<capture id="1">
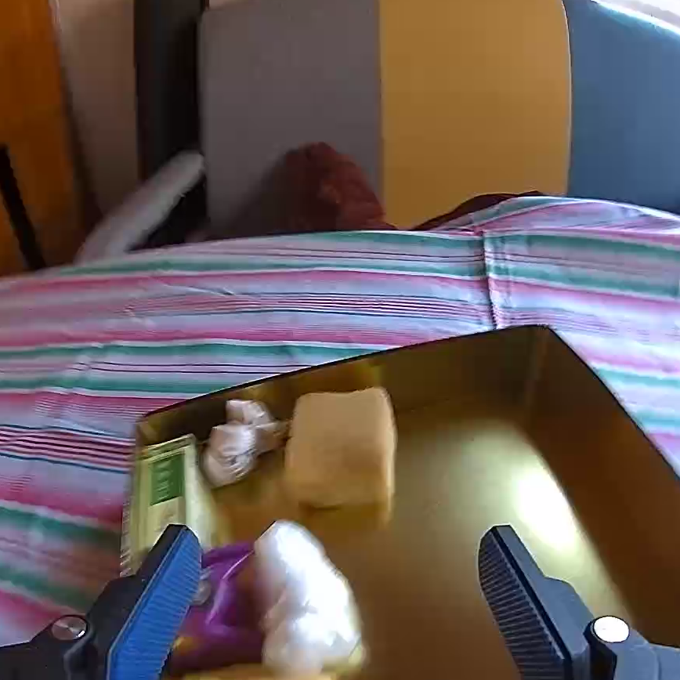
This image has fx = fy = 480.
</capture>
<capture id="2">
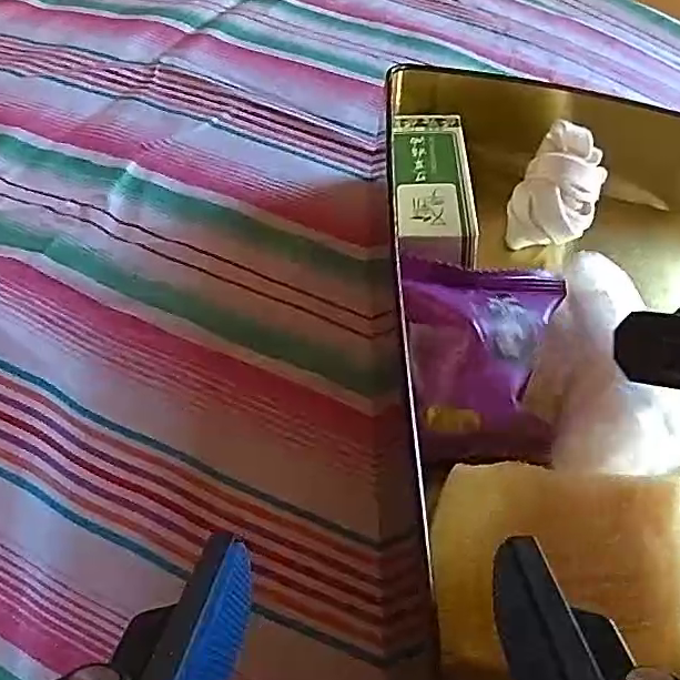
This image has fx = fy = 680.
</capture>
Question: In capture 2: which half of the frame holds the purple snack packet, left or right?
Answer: right

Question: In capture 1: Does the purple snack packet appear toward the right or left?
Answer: left

